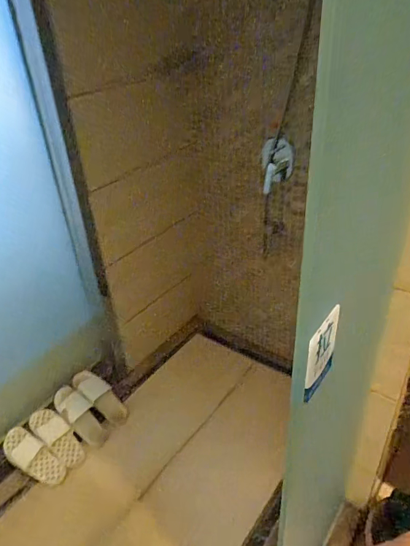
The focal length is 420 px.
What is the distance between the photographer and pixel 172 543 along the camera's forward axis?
4.571 ft

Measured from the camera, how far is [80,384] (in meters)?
1.610

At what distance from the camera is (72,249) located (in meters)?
1.668

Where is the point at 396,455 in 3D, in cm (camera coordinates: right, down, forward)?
(50.9, 48.4, 111.1)

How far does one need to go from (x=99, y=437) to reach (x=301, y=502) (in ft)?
2.493

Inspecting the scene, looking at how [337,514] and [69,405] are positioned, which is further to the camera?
[69,405]

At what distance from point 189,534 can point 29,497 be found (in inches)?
21.50

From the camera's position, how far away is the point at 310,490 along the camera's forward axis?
1.287 m

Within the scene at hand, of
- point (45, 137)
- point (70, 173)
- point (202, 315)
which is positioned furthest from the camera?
point (202, 315)

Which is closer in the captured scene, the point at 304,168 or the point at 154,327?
the point at 304,168

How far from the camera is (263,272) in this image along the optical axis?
1639mm

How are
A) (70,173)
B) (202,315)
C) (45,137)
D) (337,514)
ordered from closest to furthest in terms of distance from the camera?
1. (337,514)
2. (45,137)
3. (70,173)
4. (202,315)

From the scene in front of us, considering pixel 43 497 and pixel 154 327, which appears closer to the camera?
pixel 43 497

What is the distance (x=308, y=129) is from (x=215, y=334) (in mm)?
924

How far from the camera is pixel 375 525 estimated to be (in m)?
1.172

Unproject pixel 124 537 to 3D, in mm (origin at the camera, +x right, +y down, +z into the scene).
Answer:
(-265, 871, 1377)

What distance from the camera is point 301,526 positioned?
49.49 inches

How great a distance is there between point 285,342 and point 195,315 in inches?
16.86

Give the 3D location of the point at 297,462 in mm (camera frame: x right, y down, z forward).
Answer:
(290, 590, 1304)

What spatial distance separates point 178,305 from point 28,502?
852mm

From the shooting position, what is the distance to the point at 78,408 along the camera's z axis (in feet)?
5.094

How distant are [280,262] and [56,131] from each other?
36.03 inches

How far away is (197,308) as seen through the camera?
5.686 ft
